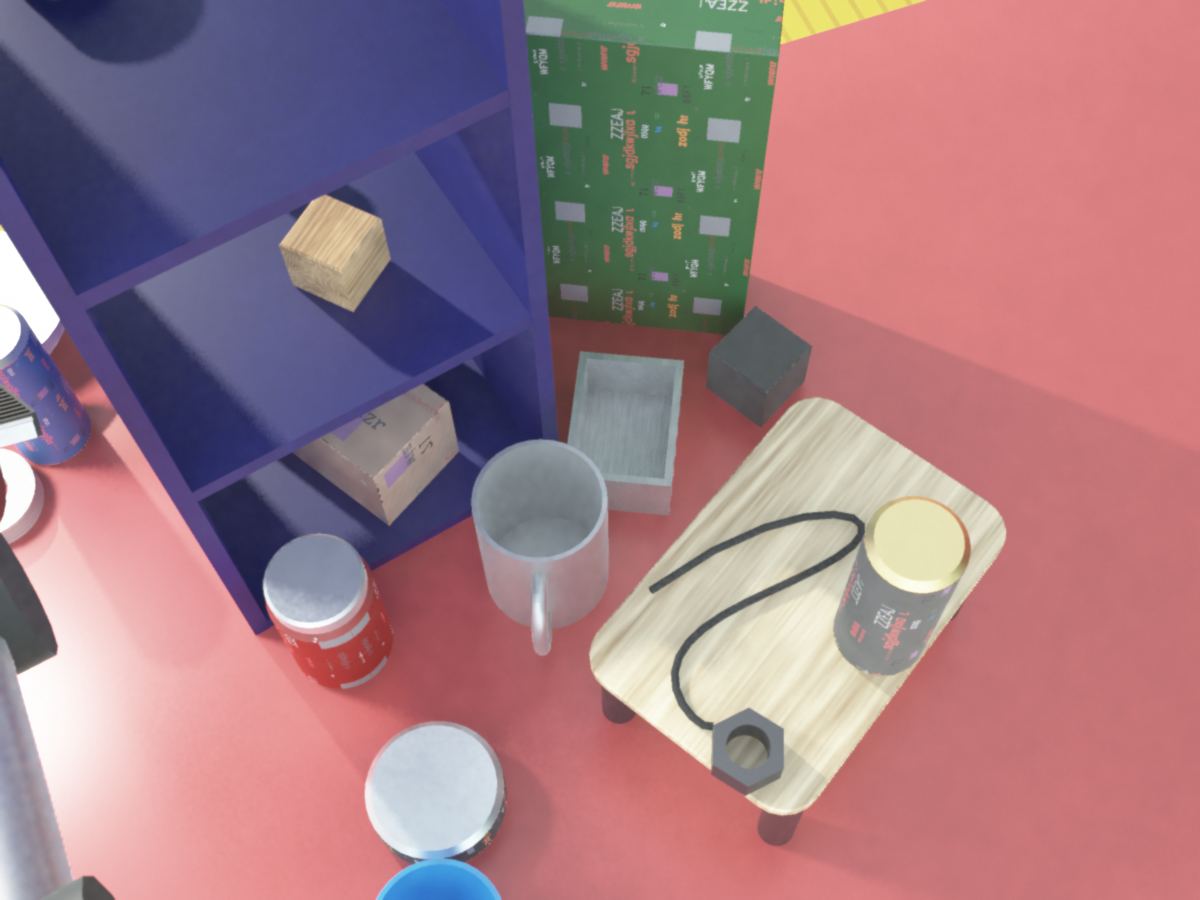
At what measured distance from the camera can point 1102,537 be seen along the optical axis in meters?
1.008

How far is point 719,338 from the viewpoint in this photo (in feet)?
3.562

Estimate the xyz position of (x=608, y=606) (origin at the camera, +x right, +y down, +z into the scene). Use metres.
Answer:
(0.006, 0.105, 0.989)

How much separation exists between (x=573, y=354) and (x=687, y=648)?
303 millimetres

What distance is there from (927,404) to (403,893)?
1.631 feet

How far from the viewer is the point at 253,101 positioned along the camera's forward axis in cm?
68.3

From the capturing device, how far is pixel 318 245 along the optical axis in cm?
82.9

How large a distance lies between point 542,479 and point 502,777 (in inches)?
7.57

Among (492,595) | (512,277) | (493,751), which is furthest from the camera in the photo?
(492,595)

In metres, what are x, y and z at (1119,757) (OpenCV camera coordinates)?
(0.330, 0.195, 0.937)

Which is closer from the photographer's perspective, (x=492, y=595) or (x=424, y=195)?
(x=424, y=195)

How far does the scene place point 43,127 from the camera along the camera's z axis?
677mm

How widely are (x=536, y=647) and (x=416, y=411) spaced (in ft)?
0.579

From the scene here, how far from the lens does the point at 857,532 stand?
2.902 ft

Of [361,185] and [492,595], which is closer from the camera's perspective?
[361,185]

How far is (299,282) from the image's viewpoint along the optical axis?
85.9cm

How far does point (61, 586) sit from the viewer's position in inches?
39.40

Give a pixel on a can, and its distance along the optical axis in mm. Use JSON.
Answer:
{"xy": [436, 793], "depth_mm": 897}
